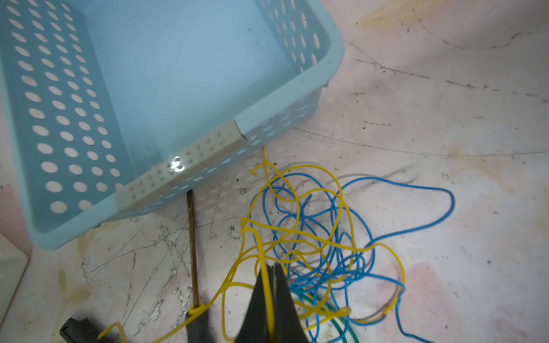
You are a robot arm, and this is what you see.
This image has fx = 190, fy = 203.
* **distance camera to point (x=171, y=130) (centimetres):** 20
* **real distance point (x=91, y=49) to point (x=387, y=267) (centimetres):** 38
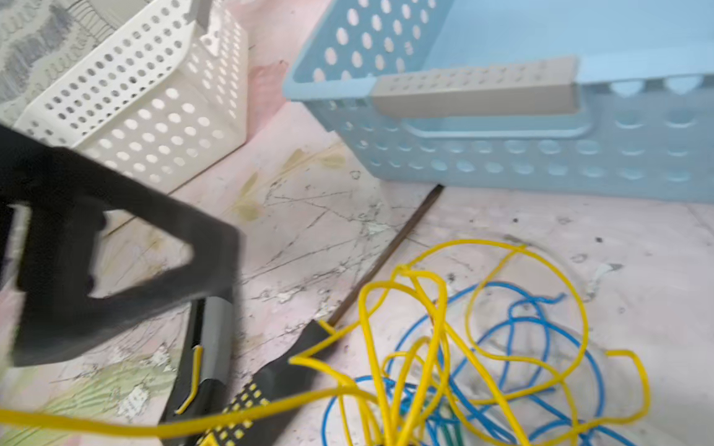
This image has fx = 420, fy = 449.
* **distance camera to point (x=122, y=183) (centimetres):** 14
* **real distance point (x=674, y=13) to point (x=119, y=393) (centimetres):** 41
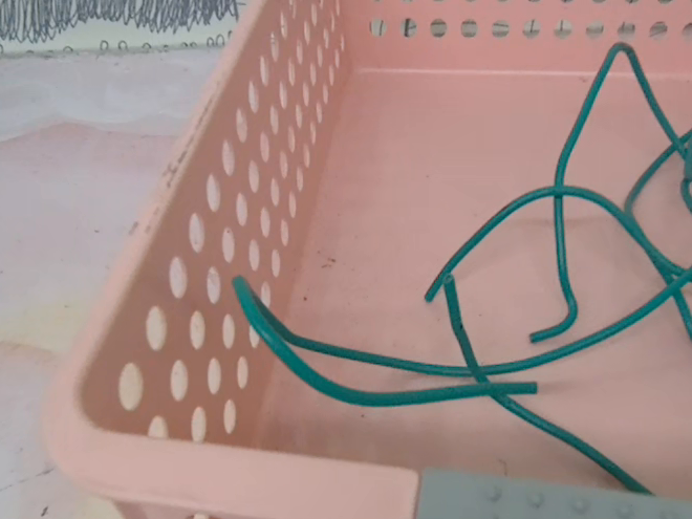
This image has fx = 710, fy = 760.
* **distance camera to point (x=440, y=98) (centimetres):** 34
* **real distance point (x=581, y=391) to point (x=599, y=187) (centimetres):** 10
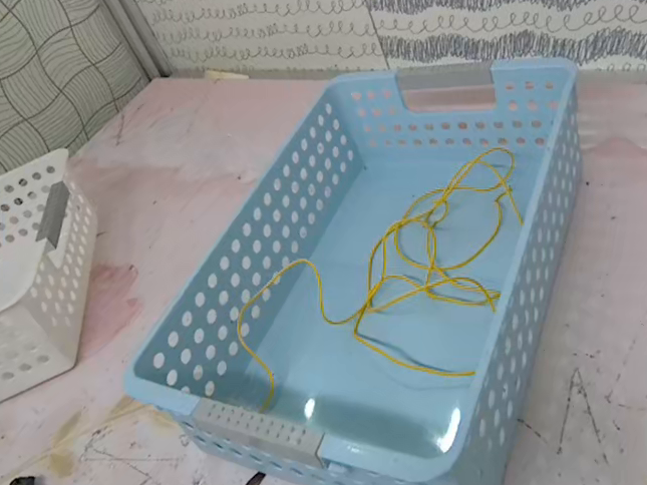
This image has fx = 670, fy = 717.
* **distance camera to point (x=221, y=139) (centimetres):** 73
* **real distance point (x=153, y=233) to point (x=209, y=274) (centimetres):** 22
